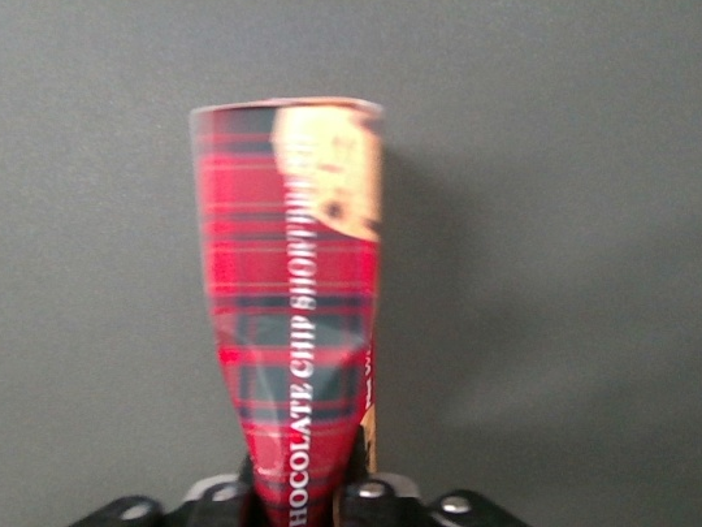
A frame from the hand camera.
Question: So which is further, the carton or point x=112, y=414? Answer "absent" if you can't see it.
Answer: I'd go with point x=112, y=414.

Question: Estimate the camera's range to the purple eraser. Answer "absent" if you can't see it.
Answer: absent

